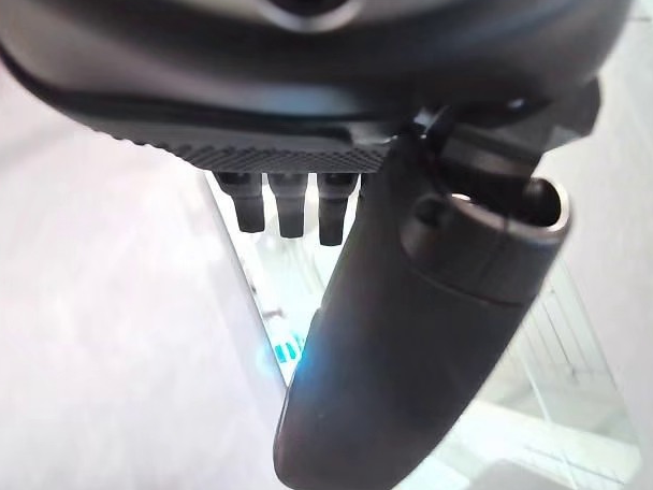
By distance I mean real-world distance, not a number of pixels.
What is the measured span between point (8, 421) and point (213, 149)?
1.309ft

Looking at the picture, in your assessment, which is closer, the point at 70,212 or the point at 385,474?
the point at 385,474

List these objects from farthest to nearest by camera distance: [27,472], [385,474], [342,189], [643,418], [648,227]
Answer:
[648,227] > [643,418] > [27,472] > [342,189] > [385,474]

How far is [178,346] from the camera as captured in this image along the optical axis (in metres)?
0.350

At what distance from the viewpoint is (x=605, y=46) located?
0.042 metres

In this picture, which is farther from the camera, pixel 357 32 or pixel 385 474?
pixel 385 474

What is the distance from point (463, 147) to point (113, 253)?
390mm

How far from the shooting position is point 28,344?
31.0 centimetres

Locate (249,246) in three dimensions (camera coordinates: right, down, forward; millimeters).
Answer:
(-93, 2, 390)

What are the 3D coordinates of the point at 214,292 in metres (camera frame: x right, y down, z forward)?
(-0.130, 0.055, 0.373)

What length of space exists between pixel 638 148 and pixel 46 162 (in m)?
0.926

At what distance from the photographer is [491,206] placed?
51 mm

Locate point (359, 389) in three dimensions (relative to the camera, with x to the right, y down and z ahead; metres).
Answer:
(0.007, 0.030, 0.065)

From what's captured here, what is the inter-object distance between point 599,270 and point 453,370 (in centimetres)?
62.3

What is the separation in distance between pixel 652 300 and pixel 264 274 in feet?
2.177

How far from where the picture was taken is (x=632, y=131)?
0.601 meters

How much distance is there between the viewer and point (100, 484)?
306 millimetres

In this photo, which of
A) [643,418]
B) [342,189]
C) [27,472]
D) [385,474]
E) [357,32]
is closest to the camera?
[357,32]

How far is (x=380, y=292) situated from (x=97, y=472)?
0.402 m

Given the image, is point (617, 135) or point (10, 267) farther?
point (617, 135)

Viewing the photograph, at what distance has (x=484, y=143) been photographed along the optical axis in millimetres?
49

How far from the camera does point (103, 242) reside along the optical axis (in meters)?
0.348

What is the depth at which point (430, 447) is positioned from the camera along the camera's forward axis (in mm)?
71
